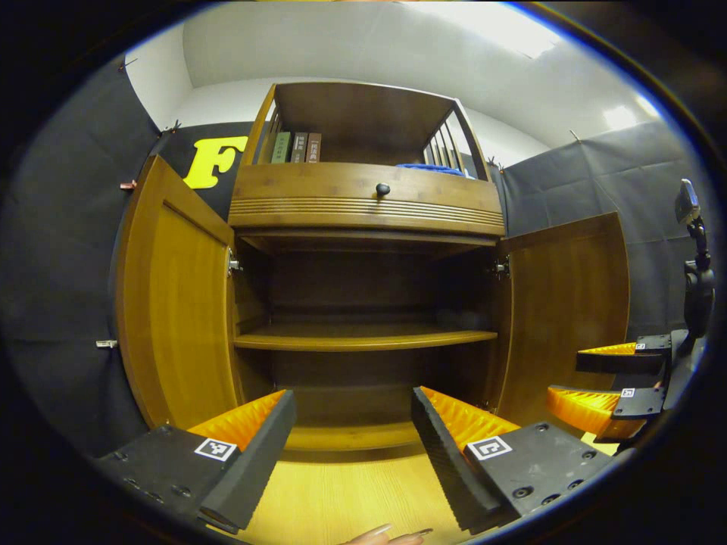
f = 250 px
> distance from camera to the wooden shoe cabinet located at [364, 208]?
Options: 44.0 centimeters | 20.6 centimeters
44.0 centimeters
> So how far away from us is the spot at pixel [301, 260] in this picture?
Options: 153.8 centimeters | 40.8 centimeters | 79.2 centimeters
79.2 centimeters
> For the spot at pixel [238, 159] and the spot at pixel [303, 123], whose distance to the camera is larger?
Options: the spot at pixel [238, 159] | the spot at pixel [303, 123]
the spot at pixel [238, 159]
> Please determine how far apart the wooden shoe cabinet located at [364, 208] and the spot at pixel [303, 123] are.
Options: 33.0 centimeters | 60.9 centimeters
60.9 centimeters
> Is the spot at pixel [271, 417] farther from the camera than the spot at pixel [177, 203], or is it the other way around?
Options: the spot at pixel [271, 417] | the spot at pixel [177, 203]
the spot at pixel [177, 203]
